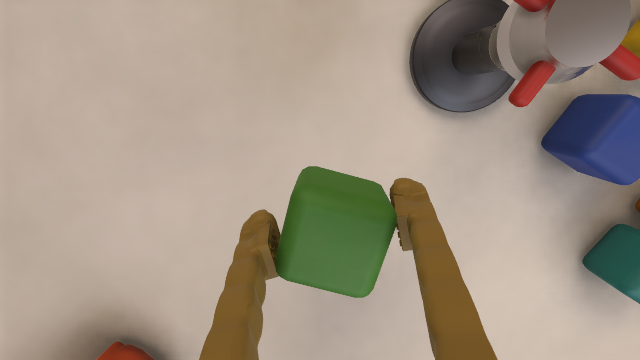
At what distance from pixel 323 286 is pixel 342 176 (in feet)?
0.176

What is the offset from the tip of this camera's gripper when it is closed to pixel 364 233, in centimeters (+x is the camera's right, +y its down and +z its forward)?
(1.1, 0.2, -4.4)

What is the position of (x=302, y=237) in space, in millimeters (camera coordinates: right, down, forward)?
(-7, 24, 129)

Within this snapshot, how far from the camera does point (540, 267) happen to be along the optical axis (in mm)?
272

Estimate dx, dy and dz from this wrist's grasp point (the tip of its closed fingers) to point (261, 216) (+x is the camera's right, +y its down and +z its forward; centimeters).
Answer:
(-3.9, -0.1, -0.8)

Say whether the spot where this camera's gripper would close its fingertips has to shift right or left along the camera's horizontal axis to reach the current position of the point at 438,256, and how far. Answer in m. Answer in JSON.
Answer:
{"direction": "right", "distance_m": 0.030}

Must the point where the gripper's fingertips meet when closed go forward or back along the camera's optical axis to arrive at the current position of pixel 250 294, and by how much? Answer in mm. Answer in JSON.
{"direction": "back", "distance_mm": 66}

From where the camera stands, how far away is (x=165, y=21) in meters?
0.225

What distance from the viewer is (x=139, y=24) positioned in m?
0.226

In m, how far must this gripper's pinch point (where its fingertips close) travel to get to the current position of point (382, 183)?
0.095

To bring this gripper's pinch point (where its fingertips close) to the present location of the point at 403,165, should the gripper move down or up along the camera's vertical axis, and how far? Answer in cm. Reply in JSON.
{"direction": "up", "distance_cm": 3.2}

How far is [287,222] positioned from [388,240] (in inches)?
1.73

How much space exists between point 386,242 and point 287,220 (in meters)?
0.043

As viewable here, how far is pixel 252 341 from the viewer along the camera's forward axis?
0.300 feet

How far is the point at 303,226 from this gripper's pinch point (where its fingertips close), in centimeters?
4.7

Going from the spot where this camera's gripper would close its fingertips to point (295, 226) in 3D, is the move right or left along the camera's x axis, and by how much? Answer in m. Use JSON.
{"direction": "left", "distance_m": 0.018}

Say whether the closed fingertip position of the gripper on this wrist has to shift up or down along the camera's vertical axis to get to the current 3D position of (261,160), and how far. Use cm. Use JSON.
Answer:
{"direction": "up", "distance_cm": 3.6}

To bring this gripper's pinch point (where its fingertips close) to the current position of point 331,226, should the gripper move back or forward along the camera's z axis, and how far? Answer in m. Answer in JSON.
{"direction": "back", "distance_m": 0.045}

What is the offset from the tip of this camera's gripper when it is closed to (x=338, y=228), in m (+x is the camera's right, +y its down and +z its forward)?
(0.000, 0.000, -0.044)

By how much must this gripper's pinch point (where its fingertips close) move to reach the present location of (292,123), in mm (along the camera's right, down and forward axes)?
(-30, -65, 71)
